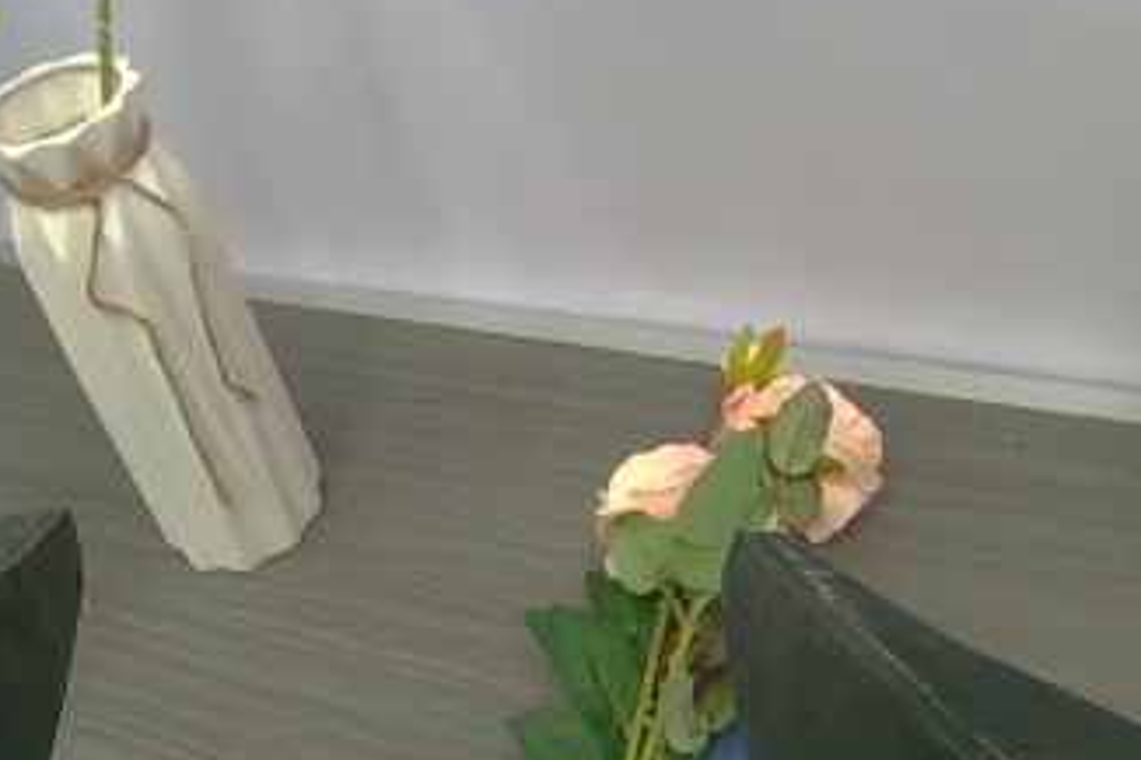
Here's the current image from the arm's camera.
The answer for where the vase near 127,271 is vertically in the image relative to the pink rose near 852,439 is up.
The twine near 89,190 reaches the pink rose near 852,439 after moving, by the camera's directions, 11.8 in to the right, 3.7 in down and 1.4 in forward.
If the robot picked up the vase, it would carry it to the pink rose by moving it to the right in the frame.
